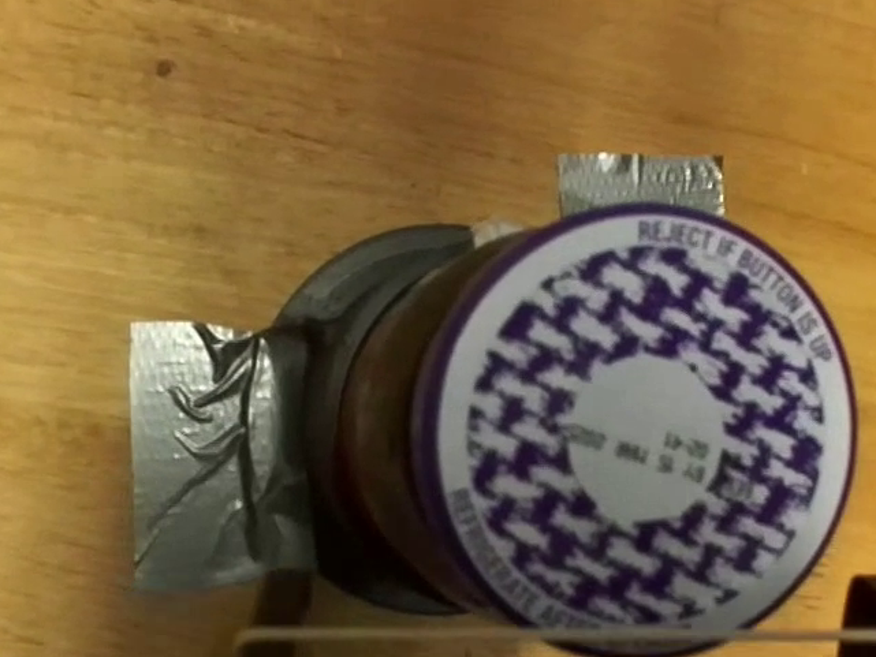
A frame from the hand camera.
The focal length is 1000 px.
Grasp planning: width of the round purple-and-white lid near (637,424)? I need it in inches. about 2.6 in
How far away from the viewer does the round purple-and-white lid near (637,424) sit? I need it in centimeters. about 14.2 cm
